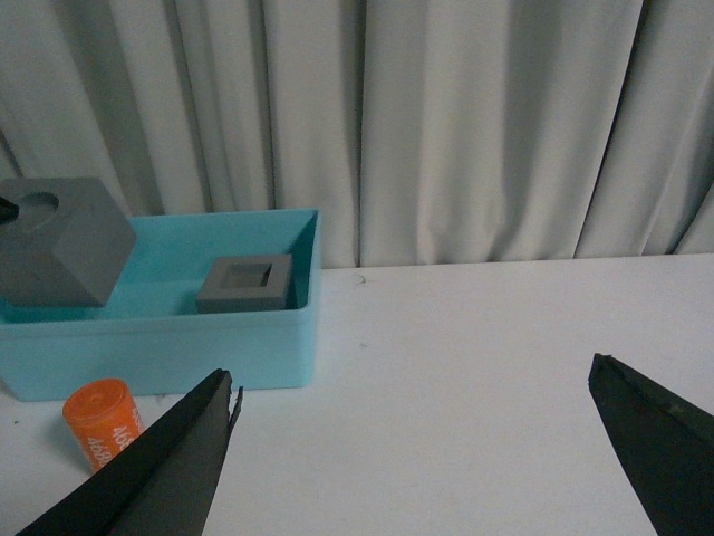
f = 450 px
(1) Check whether the distance from the camera to the point at (237, 296) exceeds 70 centimetres. (Y/N)
Solution: N
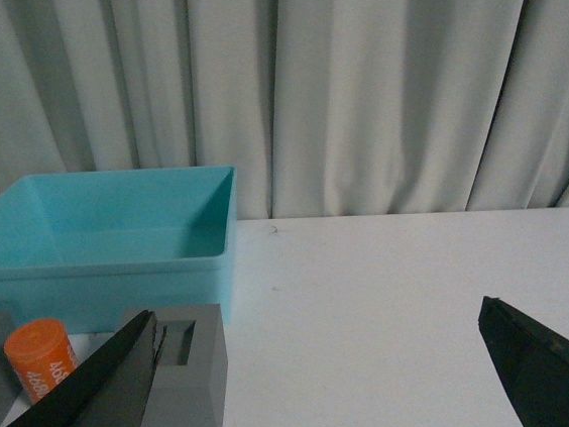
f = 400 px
(2) Check whether the distance from the camera to the point at (312, 106) exceeds 100 centimetres. (Y/N)
Solution: N
